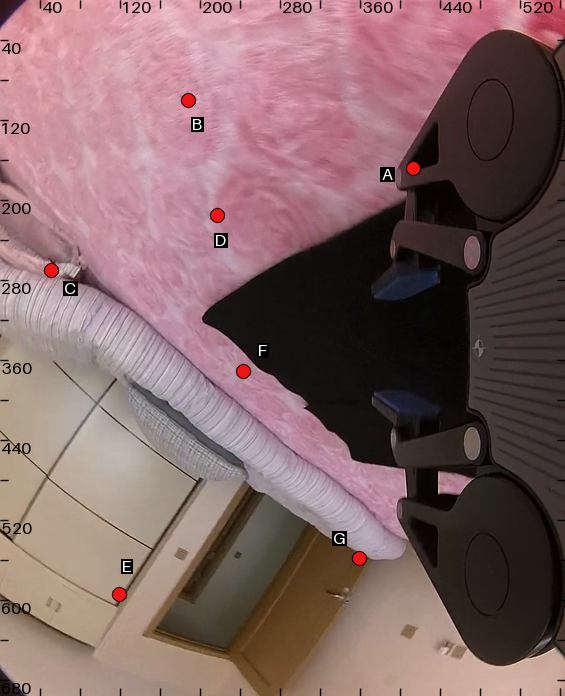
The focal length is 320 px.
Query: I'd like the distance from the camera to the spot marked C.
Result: 550 mm.
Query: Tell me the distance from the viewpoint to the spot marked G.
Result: 1922 mm.
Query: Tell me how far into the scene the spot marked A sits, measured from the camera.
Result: 78 mm.
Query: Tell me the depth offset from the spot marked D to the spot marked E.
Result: 1227 mm.
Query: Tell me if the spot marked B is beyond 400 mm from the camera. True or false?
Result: False.
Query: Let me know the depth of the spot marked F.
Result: 622 mm.
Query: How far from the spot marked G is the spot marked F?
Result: 2012 mm.
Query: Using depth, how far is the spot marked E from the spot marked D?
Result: 2580 mm.
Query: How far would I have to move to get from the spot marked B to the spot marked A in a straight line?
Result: 234 mm.
